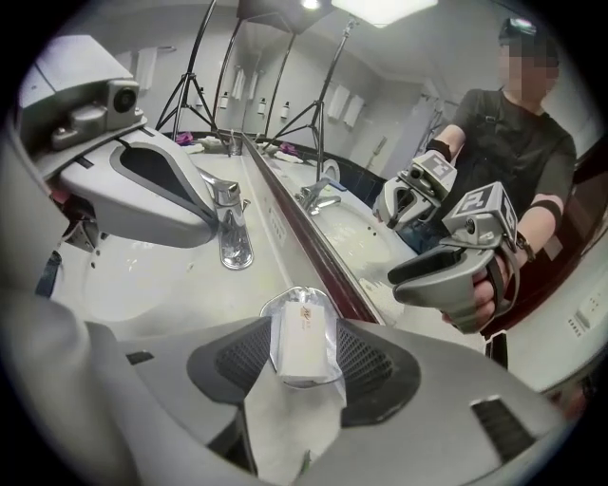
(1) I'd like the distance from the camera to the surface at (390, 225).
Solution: 20 centimeters
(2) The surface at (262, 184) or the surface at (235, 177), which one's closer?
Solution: the surface at (262, 184)
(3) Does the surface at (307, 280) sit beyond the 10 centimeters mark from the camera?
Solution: yes
